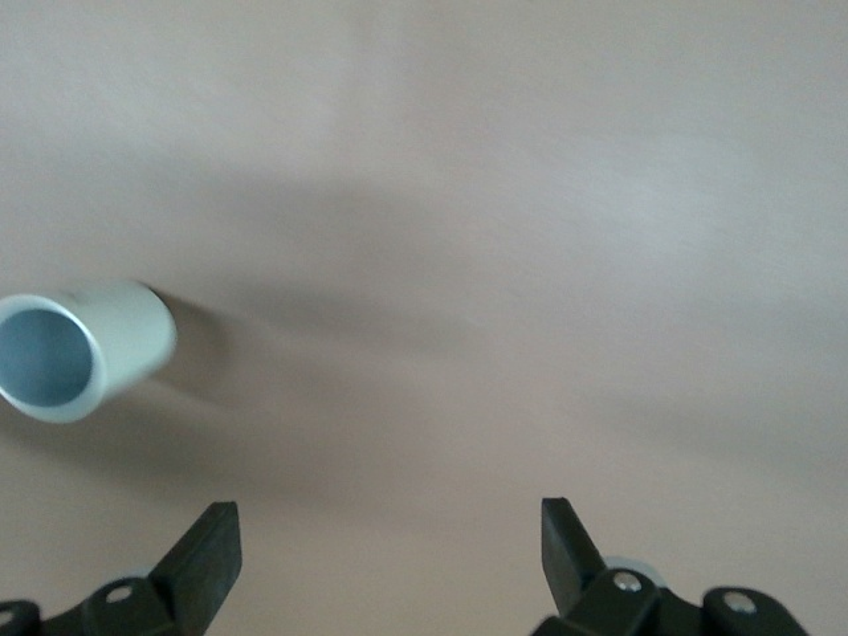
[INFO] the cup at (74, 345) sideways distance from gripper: 0.243 meters to the left
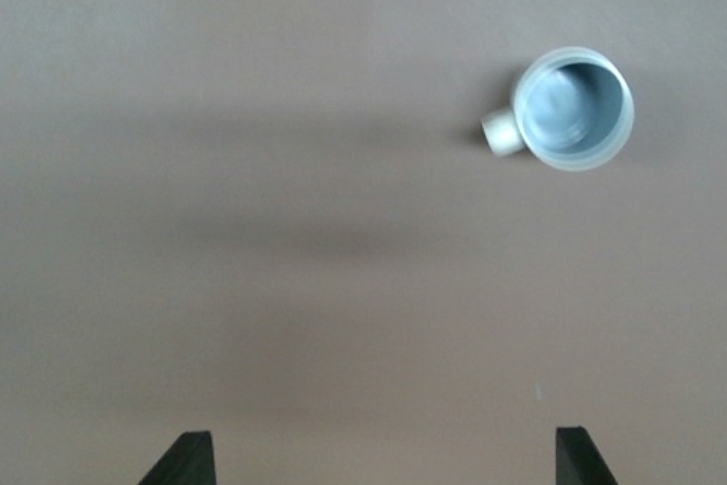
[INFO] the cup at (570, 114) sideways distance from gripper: 0.142 meters to the right
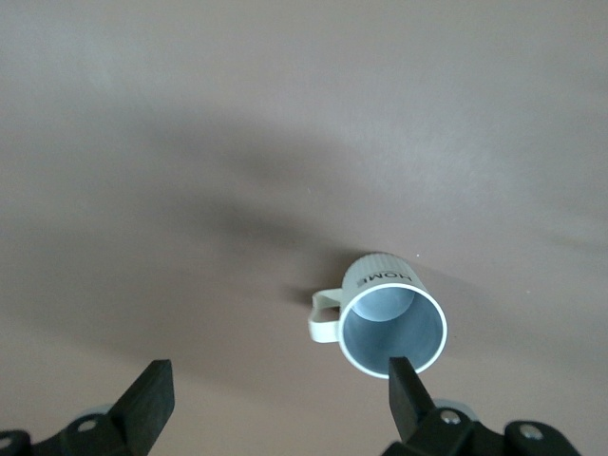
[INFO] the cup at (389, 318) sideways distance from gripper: 0.098 meters to the right
